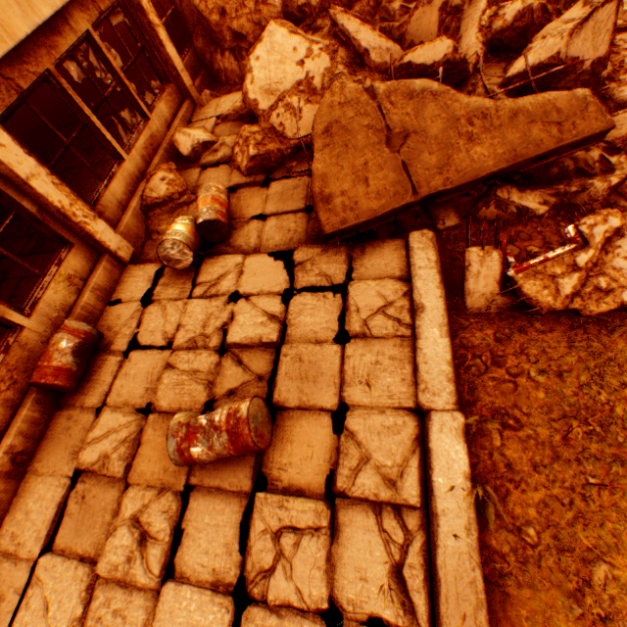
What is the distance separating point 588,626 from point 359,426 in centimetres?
216

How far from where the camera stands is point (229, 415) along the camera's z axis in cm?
305

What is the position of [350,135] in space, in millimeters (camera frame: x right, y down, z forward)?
(508, -2457, 4332)

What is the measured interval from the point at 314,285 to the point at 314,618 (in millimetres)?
3484

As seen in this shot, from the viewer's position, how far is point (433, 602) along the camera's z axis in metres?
2.56

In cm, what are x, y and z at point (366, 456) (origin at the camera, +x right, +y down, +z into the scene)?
(53, 141, 311)

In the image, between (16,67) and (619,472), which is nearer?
(619,472)

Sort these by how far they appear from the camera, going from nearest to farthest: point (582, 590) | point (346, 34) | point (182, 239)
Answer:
point (582, 590), point (182, 239), point (346, 34)

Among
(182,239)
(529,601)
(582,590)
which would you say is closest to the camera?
(582,590)

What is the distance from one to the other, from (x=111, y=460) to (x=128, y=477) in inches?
13.1

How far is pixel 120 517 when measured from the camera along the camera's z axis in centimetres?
348

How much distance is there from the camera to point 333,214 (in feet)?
13.8

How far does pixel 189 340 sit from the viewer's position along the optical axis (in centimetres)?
450

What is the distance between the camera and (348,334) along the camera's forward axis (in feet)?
12.7

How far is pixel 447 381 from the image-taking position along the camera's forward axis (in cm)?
324

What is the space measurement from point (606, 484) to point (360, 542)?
6.79 ft

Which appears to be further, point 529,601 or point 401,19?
point 401,19

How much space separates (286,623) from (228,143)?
25.4ft

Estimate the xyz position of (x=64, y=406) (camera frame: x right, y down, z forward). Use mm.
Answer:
(-3579, 1329, 4500)

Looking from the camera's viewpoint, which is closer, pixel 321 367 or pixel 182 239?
pixel 321 367

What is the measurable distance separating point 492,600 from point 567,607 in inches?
20.7

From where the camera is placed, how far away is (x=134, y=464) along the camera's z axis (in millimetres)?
3771

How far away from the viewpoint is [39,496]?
3.89 m
